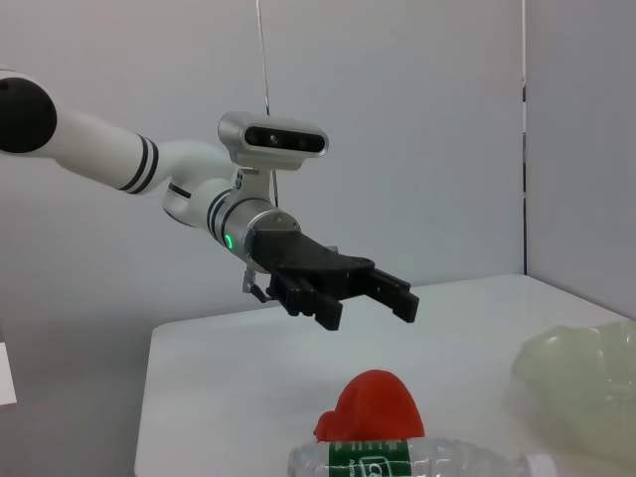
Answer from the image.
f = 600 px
> Verify: the surface at (243, 416) has smaller depth from the camera than the surface at (414, 158).
A) Yes
B) No
A
> Verify: the surface at (3, 145) has smaller depth from the camera than the surface at (228, 254).
A) Yes
B) No
A
> Verify: the surface at (172, 347) has smaller depth from the camera than the surface at (521, 21).
A) Yes
B) No
A
> At what distance from the camera does the surface at (581, 346) appear?
A) 58.8 centimeters
B) 38.0 centimeters
A
